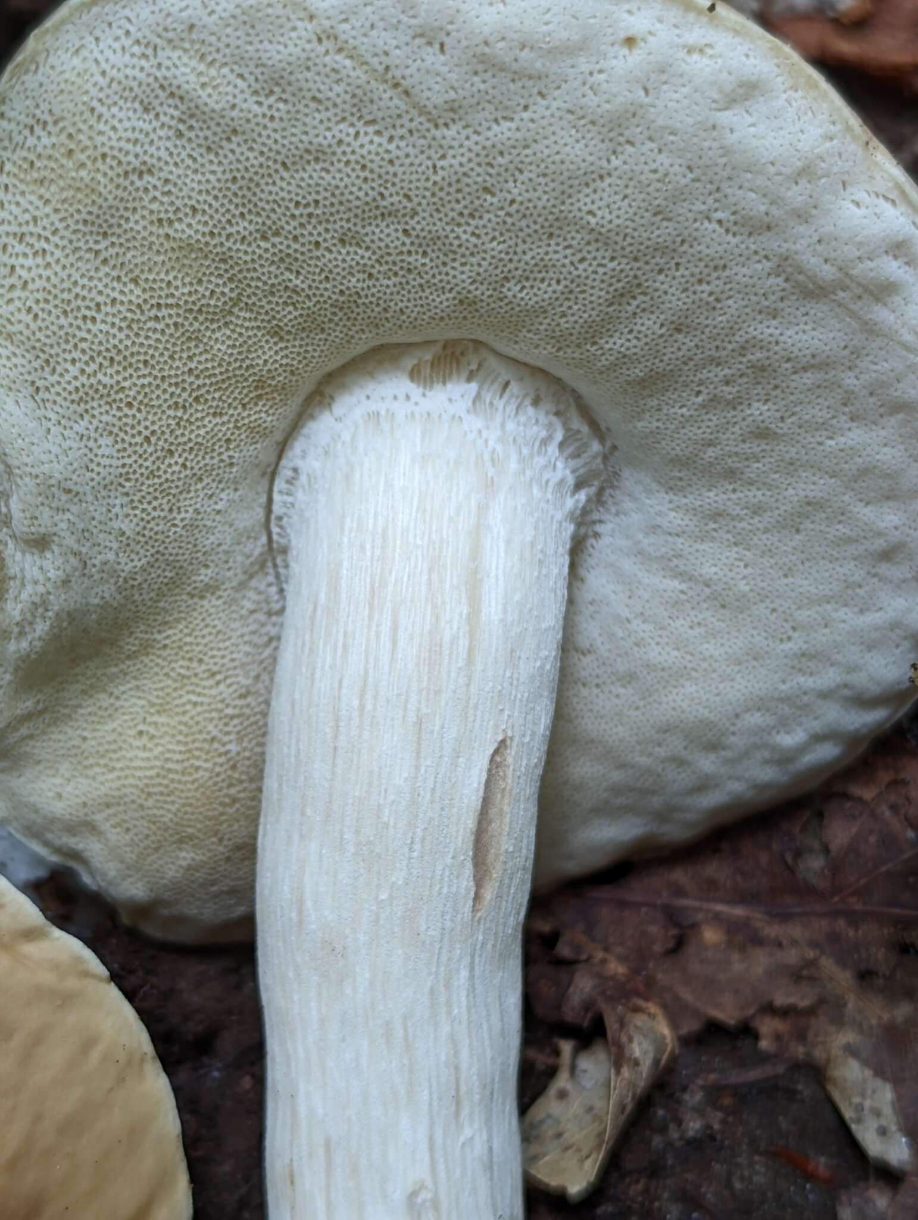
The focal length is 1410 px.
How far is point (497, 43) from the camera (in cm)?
9.3
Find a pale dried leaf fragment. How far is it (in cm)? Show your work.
Pixel: (594, 1101)
Edge pixels: (538, 1186), (655, 1005)
Size in pixels = √((655 - 538)² + (1186 - 1005)²) = 216 px
Actual size ≈ 2.0 cm
Distance = focal length × actual size / size in pixels = 1410 × 2.0 / 216 = 13.1 cm
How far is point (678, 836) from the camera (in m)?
0.144
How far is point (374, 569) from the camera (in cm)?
11.3
